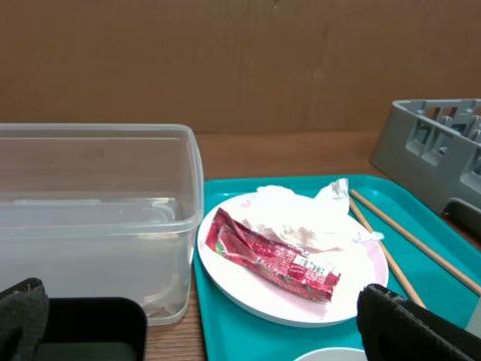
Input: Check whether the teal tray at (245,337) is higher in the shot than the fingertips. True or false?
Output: false
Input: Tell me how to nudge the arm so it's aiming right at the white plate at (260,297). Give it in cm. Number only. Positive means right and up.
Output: [+5.1, -15.3]
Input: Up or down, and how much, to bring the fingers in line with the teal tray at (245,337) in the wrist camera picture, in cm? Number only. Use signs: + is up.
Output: -16.0
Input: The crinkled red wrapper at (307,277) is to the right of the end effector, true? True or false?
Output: true
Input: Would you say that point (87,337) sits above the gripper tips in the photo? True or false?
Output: false
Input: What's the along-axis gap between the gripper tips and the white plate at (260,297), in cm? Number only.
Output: 14.9
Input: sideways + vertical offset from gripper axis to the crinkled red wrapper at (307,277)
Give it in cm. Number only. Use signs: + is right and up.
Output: [+9.6, -14.2]
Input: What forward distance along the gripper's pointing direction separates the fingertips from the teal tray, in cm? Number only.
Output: 11.2
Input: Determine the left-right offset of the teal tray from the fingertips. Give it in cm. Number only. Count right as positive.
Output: +3.4
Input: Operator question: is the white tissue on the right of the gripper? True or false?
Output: true
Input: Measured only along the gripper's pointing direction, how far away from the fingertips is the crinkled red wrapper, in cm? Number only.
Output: 16.2
